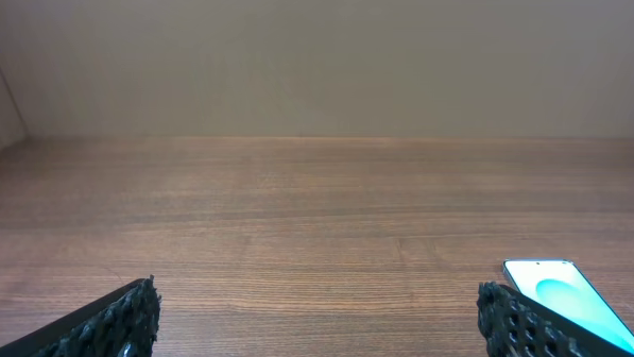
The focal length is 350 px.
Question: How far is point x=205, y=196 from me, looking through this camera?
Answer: Around 0.464 metres

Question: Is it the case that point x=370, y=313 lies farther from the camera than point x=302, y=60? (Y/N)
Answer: N

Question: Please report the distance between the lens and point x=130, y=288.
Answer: Around 0.085 metres

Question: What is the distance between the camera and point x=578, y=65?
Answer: Around 0.558 metres

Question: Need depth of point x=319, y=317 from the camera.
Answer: Around 0.296 metres

